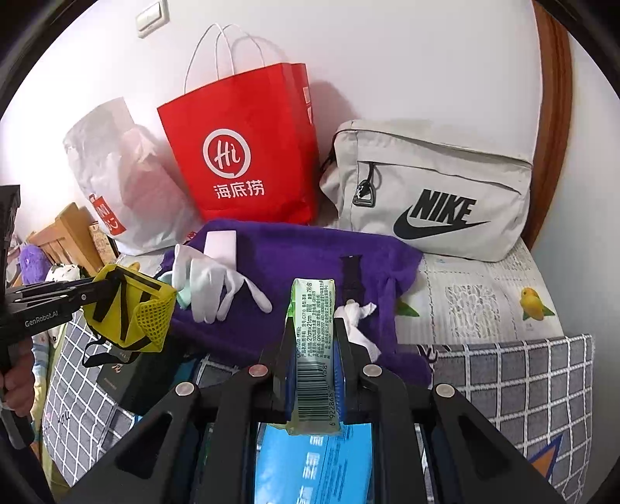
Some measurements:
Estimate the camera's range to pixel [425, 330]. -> approximately 0.254m
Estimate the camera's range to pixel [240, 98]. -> approximately 0.255m
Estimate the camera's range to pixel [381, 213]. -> approximately 0.315m
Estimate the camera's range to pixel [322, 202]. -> approximately 0.428m
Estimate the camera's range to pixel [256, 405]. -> approximately 0.063m
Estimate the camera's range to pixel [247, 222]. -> approximately 0.388m
